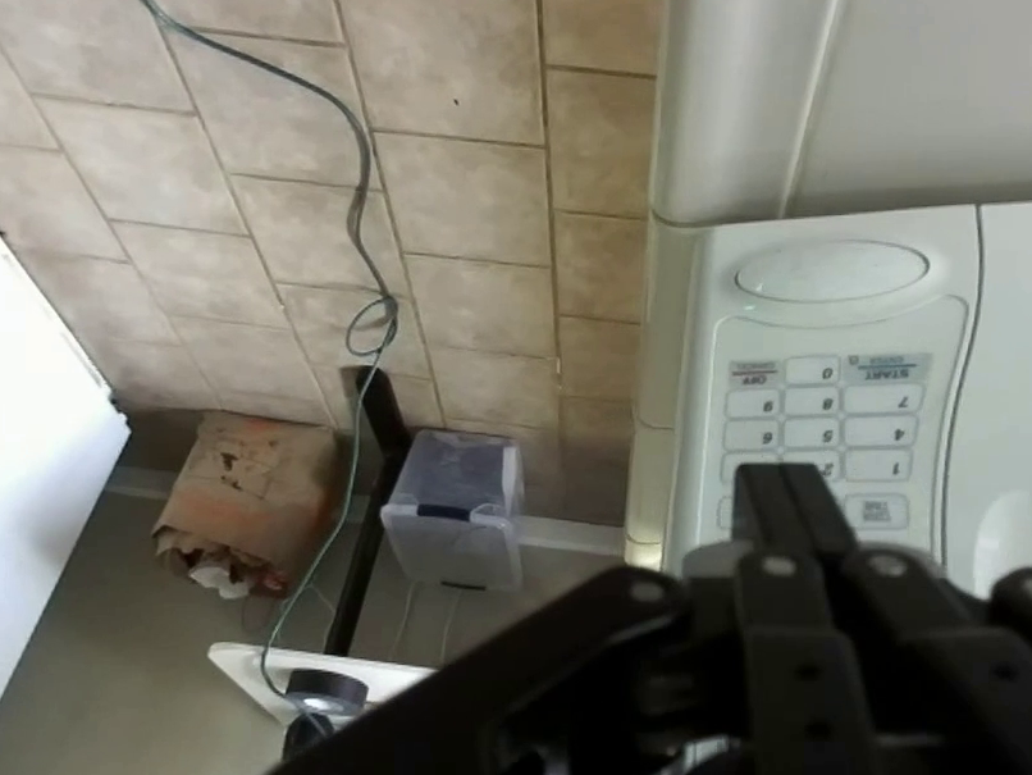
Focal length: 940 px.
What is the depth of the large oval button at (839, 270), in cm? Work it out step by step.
True size ≈ 6.4 cm
Endpoints: (735, 276), (927, 266)
Size in the image = √((927 - 735)² + (276 - 266)²) = 192 px
Distance = focal length · true size / size in the image = 940 · 6.4 / 192 = 31.3 cm
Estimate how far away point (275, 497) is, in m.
2.411
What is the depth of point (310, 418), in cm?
247.4
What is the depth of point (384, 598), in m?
2.563
